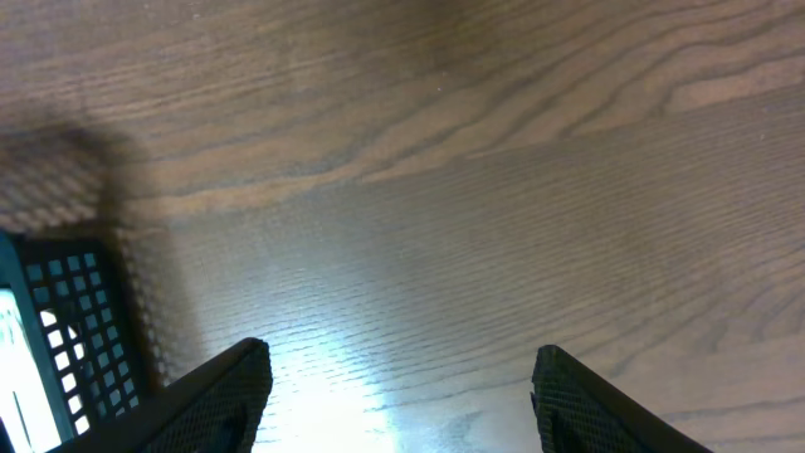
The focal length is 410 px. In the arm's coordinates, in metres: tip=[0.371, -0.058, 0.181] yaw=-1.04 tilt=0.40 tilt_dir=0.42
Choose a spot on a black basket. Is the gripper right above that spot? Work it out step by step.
Black basket: pixel (57, 272)
Going straight down, the gripper lands at: (387, 265)
Gap right in the image: about -0.185 m
Gap up in the image: about 0.003 m
Image right, in the arm's axes = (cos(yaw), sin(yaw)) = (cos(-1.04), sin(-1.04)) = (0.506, -0.862)
Image up, in the arm's axes = (-sin(yaw), cos(yaw)) = (0.862, 0.506)
Move = gap right * image right + gap up * image up = -0.185 * (0.506, -0.862) + 0.003 * (0.862, 0.506) = (-0.091, 0.161) m
Target = tip + move = (0.371, -0.058) + (-0.091, 0.161) = (0.280, 0.103) m
Length of the move = sqrt((-0.091)^2 + 0.161^2) = 0.185 m
Lined up (within 0.02 m)? 0.185 >= 0.02, so no
